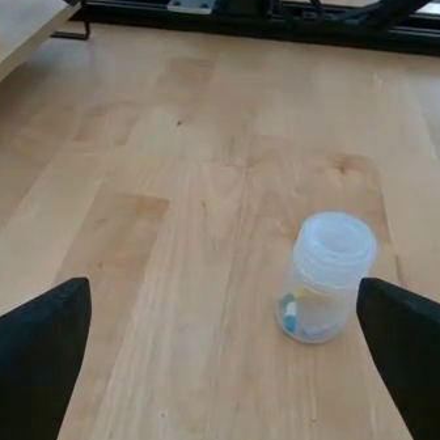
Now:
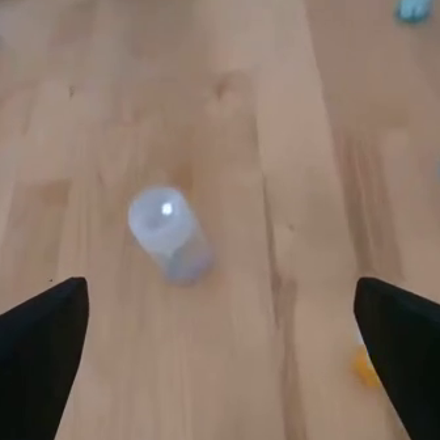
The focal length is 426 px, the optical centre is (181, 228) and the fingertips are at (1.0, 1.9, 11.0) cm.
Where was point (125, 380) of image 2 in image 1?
out of view
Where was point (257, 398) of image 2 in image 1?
out of view
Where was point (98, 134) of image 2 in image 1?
[206, 167]
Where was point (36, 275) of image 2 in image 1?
[112, 285]
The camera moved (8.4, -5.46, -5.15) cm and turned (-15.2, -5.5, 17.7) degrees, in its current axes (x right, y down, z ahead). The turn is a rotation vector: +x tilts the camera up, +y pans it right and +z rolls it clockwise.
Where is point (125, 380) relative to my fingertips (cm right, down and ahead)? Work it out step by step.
Same point in image 1: out of view, so can't triangulate
Depth by eye ~ 23.8 cm
Right of the camera = (x - centre x) * depth / focal length = (125 - 181) * 23.8 / 426 = -3.1 cm
Down from the camera = (y - centre y) * depth / focal length = (380 - 228) * 23.8 / 426 = 8.5 cm
Offset = (right, down, depth) - fingertips = (-3.1, 8.5, 23.8) - (1.0, 1.9, 11.0) = (-4.1, 6.6, 12.8) cm
Between the fingers? no
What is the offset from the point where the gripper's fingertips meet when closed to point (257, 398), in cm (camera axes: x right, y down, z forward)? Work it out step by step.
Same point in image 1: out of view, so can't triangulate
Depth by eye ~ 21.7 cm
Right of the camera = (x - centre x) * depth / focal length = (257 - 181) * 21.7 / 426 = 3.9 cm
Down from the camera = (y - centre y) * depth / focal length = (398 - 228) * 21.7 / 426 = 8.7 cm
Offset = (right, down, depth) - fingertips = (3.9, 8.7, 21.7) - (1.0, 1.9, 11.0) = (2.9, 6.8, 10.7) cm
Between the fingers? no
